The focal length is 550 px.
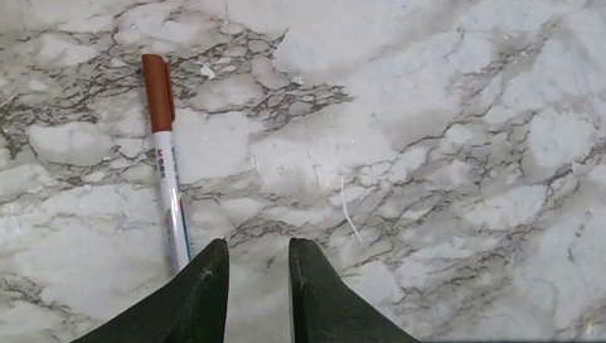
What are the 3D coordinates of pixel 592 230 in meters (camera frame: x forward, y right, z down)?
(0.407, 0.214, 0.044)

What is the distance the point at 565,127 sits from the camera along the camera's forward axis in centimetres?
41.1

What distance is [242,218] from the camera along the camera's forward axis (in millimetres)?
303

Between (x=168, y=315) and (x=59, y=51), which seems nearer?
(x=168, y=315)

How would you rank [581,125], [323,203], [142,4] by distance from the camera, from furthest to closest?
[581,125]
[323,203]
[142,4]

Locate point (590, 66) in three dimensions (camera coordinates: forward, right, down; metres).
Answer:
(0.431, 0.223, -0.082)

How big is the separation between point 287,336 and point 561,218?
0.22 m

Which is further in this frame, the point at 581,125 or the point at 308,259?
the point at 581,125

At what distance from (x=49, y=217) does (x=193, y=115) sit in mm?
91

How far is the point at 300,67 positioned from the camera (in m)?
0.33

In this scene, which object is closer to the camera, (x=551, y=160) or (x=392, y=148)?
(x=392, y=148)

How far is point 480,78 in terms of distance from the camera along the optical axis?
1.266 ft

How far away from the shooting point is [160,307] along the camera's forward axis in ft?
0.31

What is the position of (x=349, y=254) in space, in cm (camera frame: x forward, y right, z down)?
(32.6, 2.7, 4.9)

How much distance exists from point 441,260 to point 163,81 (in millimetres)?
203

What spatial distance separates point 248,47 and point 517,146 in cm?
20.3

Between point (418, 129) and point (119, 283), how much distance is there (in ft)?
0.68

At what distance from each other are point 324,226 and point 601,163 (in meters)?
0.24

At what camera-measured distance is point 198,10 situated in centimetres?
31.1

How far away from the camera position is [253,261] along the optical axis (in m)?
0.30

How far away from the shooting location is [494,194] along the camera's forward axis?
0.38 m

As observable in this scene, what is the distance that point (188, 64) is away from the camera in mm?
304

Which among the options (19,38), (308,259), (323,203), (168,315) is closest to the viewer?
(168,315)
